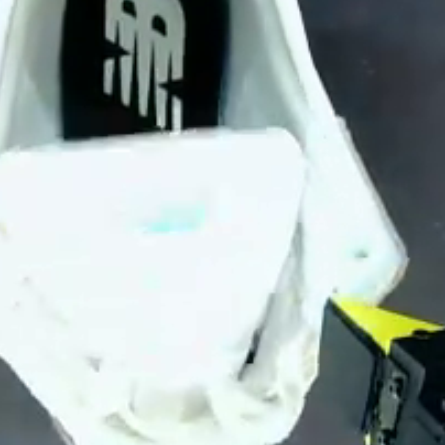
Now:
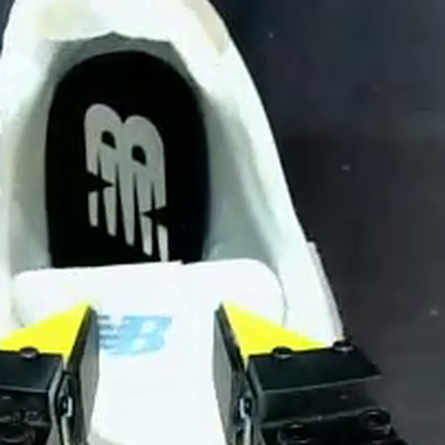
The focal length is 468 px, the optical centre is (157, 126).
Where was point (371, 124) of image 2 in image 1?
[398, 30]
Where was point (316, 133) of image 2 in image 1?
[342, 31]
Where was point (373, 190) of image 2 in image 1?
[395, 97]
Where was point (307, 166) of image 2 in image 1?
[331, 62]
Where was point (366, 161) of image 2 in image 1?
[391, 67]
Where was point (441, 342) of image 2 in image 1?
out of view
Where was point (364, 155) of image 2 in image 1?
[389, 60]
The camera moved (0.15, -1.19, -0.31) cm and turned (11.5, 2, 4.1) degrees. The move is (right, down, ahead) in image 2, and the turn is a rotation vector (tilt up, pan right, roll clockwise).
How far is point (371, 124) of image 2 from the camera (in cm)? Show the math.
In image 1: (398, 30)
Lens distortion: too large to triangulate
Depth by eye ≈ 21.5 cm
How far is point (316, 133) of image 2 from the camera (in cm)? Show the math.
In image 1: (342, 31)
Lens distortion: too large to triangulate
Depth by eye ≈ 21.4 cm
